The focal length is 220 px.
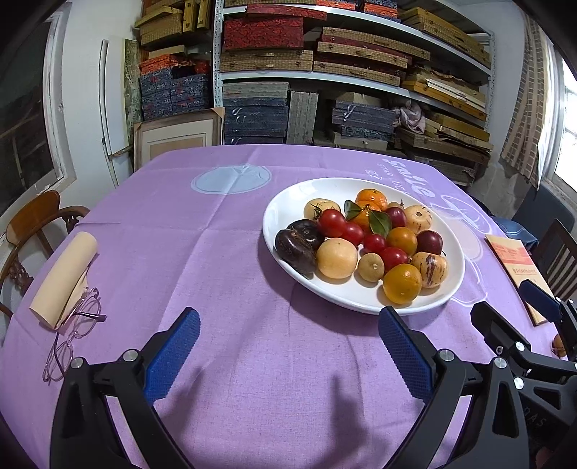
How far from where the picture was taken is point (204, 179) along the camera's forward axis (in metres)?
0.427

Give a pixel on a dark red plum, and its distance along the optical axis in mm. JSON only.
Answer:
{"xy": [429, 242], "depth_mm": 228}

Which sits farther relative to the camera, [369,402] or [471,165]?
[471,165]

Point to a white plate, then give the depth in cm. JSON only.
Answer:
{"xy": [285, 217], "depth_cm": 27.6}

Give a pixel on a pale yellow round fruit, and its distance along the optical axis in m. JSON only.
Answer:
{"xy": [337, 258], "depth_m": 0.203}

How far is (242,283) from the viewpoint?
0.223 meters

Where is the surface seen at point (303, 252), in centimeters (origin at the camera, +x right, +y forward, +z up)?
(1.2, 19.5, -0.5)

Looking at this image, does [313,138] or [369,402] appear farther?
[313,138]

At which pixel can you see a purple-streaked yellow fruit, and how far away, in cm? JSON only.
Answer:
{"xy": [429, 269], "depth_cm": 18.6}

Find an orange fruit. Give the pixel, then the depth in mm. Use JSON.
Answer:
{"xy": [402, 283], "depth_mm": 177}

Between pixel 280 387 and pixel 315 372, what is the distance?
0.098 ft

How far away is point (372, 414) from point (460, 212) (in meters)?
0.468

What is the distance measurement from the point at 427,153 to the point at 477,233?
1132 millimetres

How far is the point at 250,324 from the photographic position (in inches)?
7.36

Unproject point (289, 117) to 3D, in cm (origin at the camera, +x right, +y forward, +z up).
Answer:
(-0.6, 119.4, 79.3)

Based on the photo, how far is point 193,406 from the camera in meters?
0.124

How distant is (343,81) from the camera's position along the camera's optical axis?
1.005 m

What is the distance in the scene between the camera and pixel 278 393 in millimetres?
140

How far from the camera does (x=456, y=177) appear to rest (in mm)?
1208

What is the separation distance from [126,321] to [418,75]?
1684 millimetres

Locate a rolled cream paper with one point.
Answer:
[65, 278]

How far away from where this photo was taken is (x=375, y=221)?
0.804 ft

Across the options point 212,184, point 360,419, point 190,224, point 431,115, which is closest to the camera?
point 360,419
